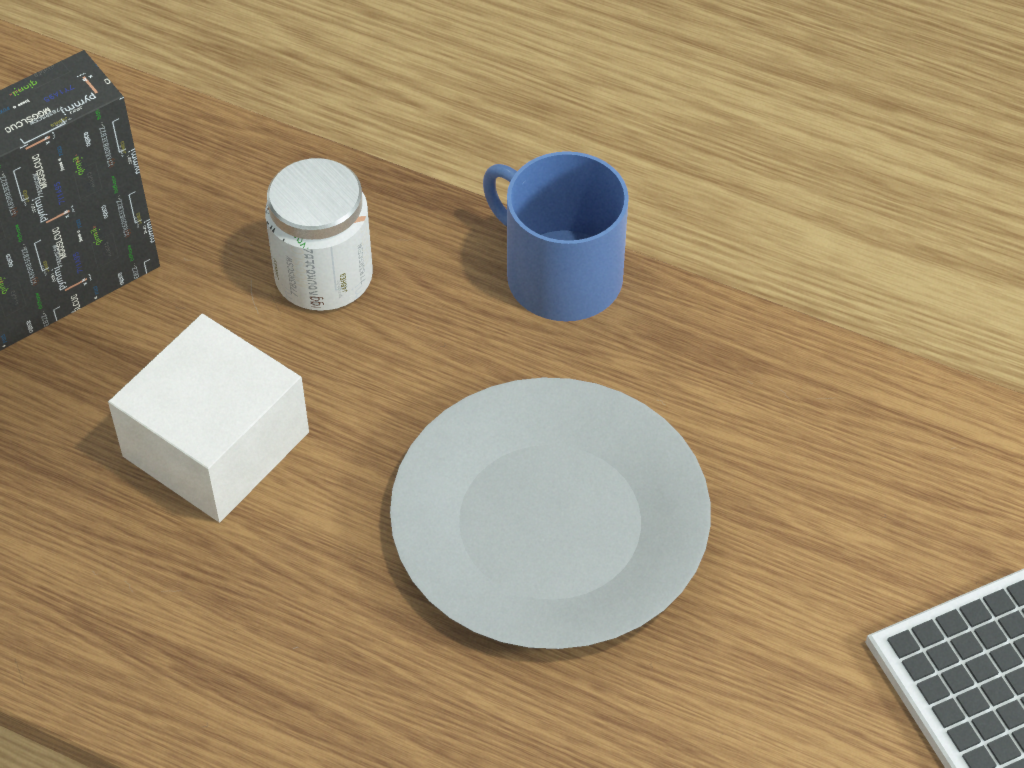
how wide would u say the mug is
(in feet)
Answer: 0.3 ft
In the real world, how wide is the box at (210, 416)?
1: 0.2 ft
2: 0.4 ft
3: 0.8 ft
4: 1.7 ft
Answer: 2
How far does the jar extend at its longest?
1: 0.4 ft
2: 0.6 ft
Answer: 1
Let's figure out how wide the plate is.
1: 0.7 ft
2: 1.5 ft
3: 3.0 ft
Answer: 1
Now find how far the plate at (550, 513) is from the jar at (319, 234).
1: 0.9 ft
2: 0.4 ft
Answer: 1
More than 0.1 ft wide: is that true of the jar?
1: No
2: Yes
Answer: 2
